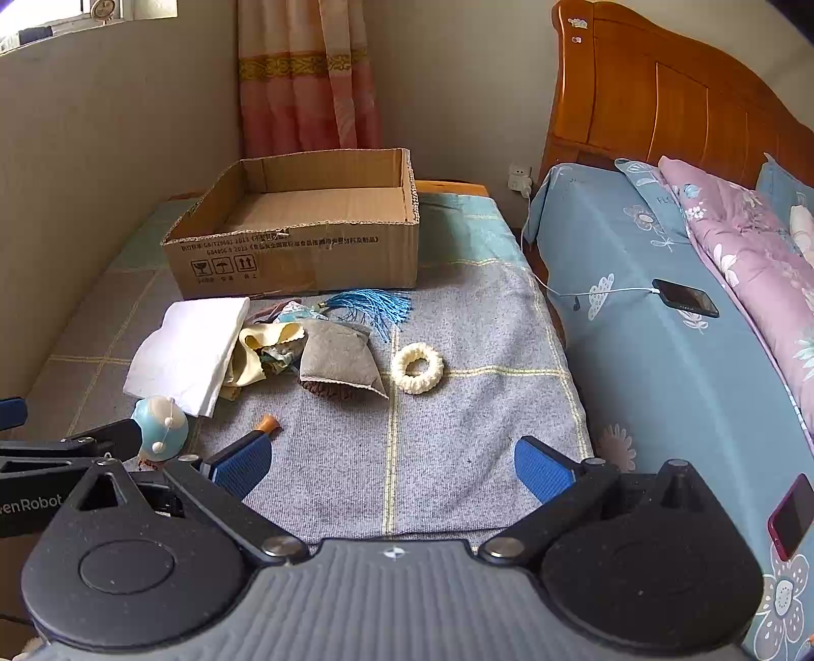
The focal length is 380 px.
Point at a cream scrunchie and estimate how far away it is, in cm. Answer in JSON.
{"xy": [428, 380], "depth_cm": 29.4}
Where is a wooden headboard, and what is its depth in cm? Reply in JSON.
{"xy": [648, 92], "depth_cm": 83.3}
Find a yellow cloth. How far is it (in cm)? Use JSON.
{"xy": [244, 370], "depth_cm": 29.1}
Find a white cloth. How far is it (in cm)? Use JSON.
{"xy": [182, 361], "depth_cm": 28.0}
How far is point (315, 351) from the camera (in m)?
0.275
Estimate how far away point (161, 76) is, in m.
0.442
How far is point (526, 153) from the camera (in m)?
1.223
